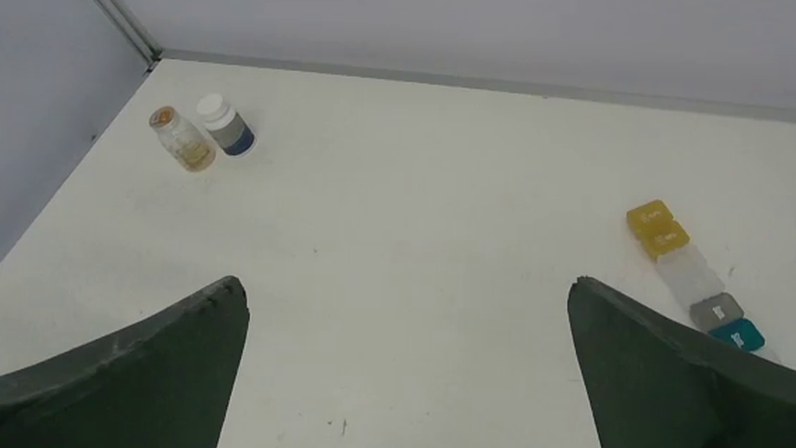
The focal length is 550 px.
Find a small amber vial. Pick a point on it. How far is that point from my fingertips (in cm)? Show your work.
Where the fingertips would meet: at (408, 286), depth ≈ 14.9 cm
Small amber vial: at (181, 139), depth ≈ 75.2 cm
Ahead = object depth − fingertip depth = 75.2 − 14.9 = 60.3 cm
Right of the fingertips ≈ -31.9 cm
Down from the fingertips ≈ -13.1 cm
Straight-line distance = √(ahead² + right² + down²) = √(60.3² + (-31.9)² + (-13.1)²) = 69.5 cm
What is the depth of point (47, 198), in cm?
92.0
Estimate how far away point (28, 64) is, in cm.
85.1
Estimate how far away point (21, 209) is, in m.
0.89
